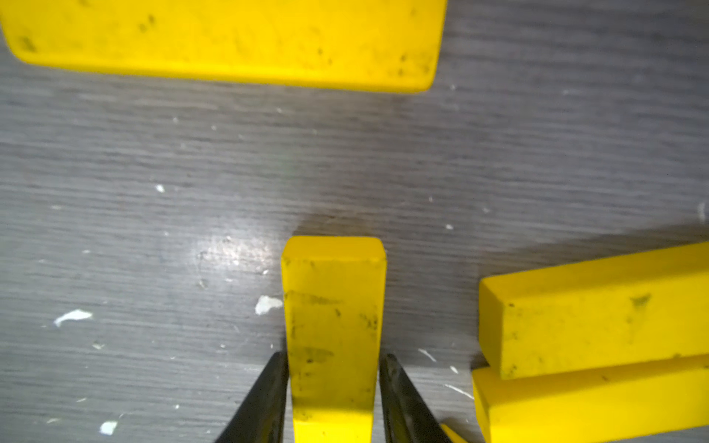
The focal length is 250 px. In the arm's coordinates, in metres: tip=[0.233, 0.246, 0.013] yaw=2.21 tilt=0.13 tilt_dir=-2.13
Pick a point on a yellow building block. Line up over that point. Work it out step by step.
Yellow building block: pixel (621, 309)
Where the gripper would land: (347, 364)
Offset right in the picture ~ 0.079 m
Offset up in the picture ~ 0.035 m
Picture right, in the arm's axes = (cos(yaw), sin(yaw)) = (cos(2.21), sin(2.21)) = (-0.597, 0.803)
Picture up, in the arm's axes = (-sin(yaw), cos(yaw)) = (-0.803, -0.597)
Move = offset right * picture right + offset up * picture up = 0.079 * (-0.597, 0.803) + 0.035 * (-0.803, -0.597) = (-0.075, 0.043) m
Target = tip + move = (0.233, 0.246) + (-0.075, 0.043) = (0.158, 0.289) m
Distance to move = sqrt((-0.075)**2 + 0.043**2) = 0.086 m
Lined up before moving (within 0.02 m)? 0.086 >= 0.02, so no
